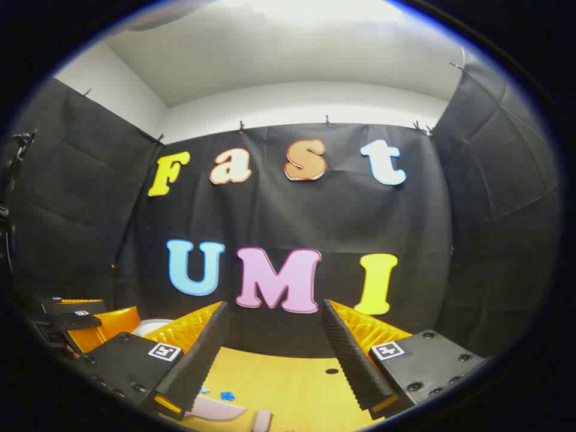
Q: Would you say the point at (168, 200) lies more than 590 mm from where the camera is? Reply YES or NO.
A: YES
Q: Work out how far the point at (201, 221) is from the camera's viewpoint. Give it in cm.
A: approximately 131.6 cm
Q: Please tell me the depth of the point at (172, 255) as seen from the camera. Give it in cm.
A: approximately 126.0 cm
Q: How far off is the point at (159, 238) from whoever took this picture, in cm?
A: approximately 131.4 cm
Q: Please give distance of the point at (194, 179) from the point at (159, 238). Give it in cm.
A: approximately 63.2 cm
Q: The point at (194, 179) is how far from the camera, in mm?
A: approximately 1449 mm
